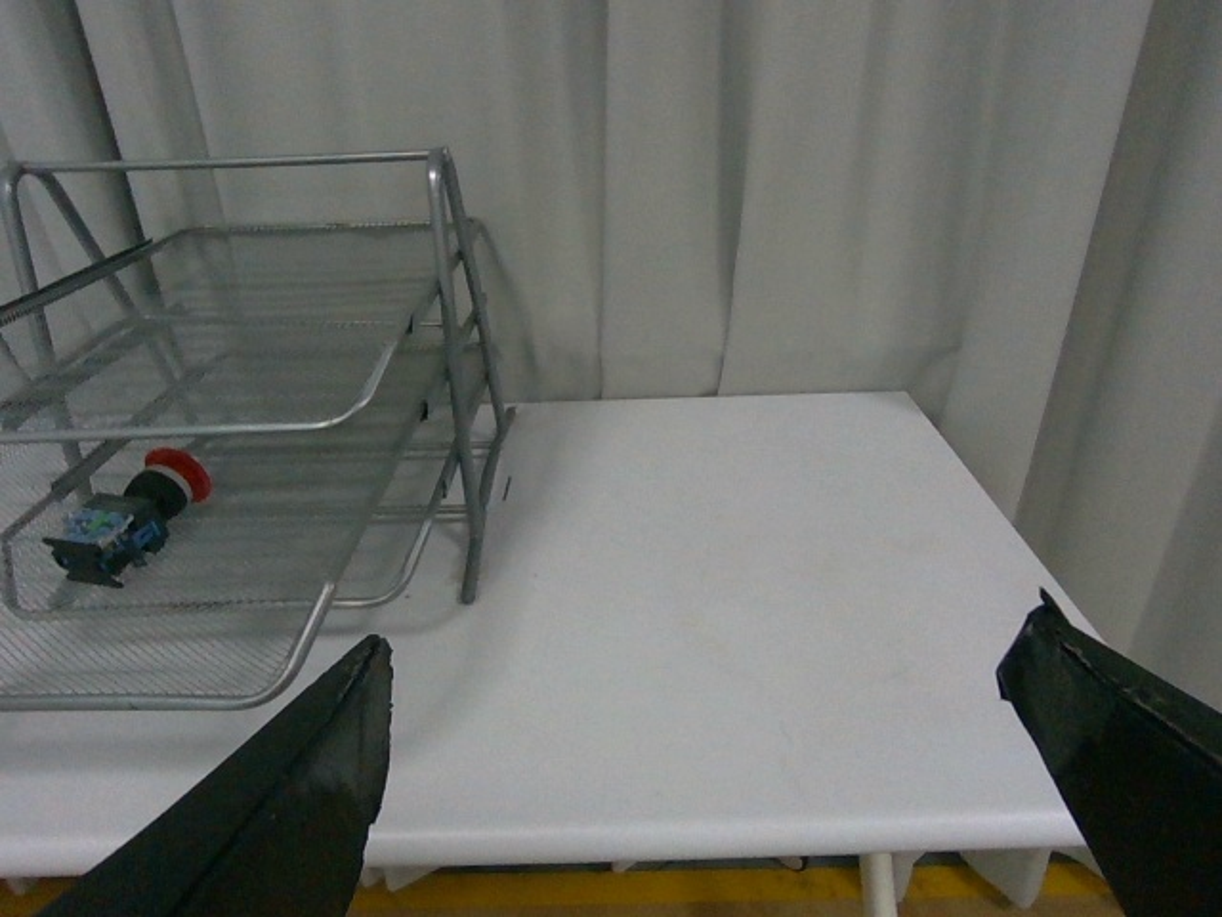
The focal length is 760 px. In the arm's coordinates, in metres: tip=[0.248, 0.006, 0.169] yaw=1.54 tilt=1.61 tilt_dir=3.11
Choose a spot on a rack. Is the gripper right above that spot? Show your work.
Rack: pixel (463, 461)
Where the gripper would land: below the image
Error right in the image: about -0.116 m
Error up in the image: about 0.388 m
Image right, in the arm's axes = (cos(yaw), sin(yaw)) = (cos(1.54), sin(1.54)) = (0.031, 1.000)
Image up, in the arm's axes = (-sin(yaw), cos(yaw)) = (-1.000, 0.031)
Move = error right * image right + error up * image up = -0.116 * (0.031, 1.000) + 0.388 * (-1.000, 0.031) = (-0.392, -0.104) m
Target = tip + move = (0.248, 0.006) + (-0.392, -0.104) = (-0.144, -0.098) m
Length of the move = sqrt((-0.392)^2 + (-0.104)^2) = 0.406 m
Lined up (within 0.02 m)? 0.406 >= 0.02, so no
